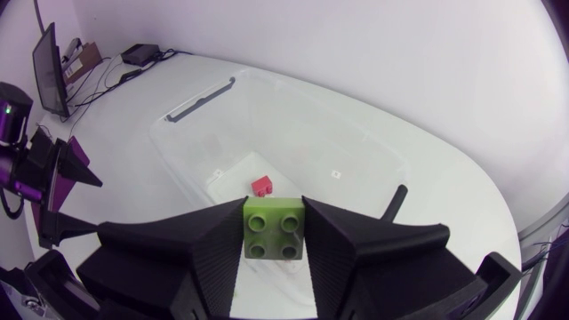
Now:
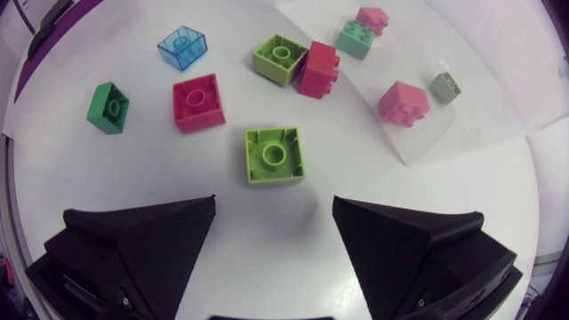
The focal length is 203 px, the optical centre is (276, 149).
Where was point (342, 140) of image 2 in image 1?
[253, 274]
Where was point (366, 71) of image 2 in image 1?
hidden
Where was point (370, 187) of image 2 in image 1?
[271, 291]
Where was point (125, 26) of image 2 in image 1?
[122, 211]
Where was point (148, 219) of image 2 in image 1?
on the gripper
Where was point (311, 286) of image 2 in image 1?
out of view
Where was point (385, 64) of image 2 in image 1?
hidden
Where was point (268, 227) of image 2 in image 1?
[230, 314]
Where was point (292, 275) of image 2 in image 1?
out of view
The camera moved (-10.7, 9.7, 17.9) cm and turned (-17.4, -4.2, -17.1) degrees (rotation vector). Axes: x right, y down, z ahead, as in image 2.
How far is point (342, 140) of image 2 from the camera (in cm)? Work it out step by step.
Match in image 1: (253, 274)
Lens distortion: too large to triangulate
Depth ≈ 14.4 cm
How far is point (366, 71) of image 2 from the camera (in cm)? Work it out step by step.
Match in image 1: hidden, so can't triangulate
Depth ≈ 17.1 cm
